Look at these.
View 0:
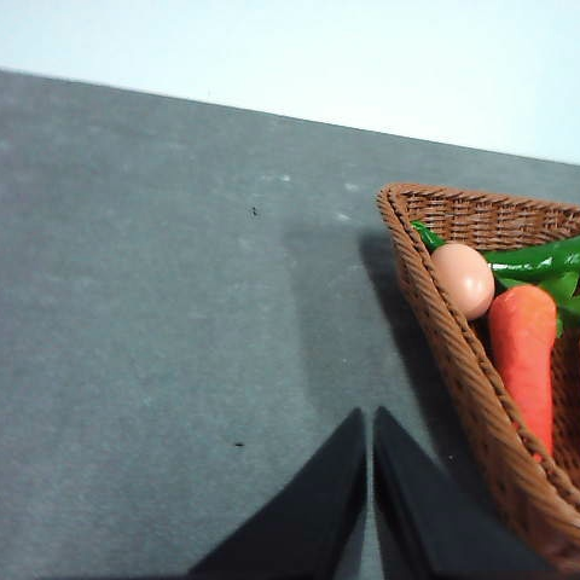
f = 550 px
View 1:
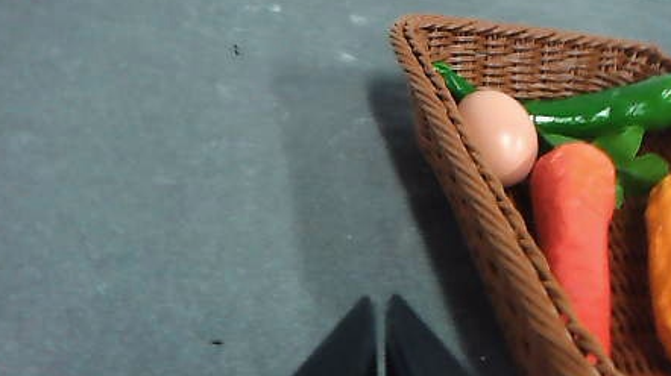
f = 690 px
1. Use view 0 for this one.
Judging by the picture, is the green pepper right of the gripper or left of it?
right
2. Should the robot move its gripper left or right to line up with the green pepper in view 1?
right
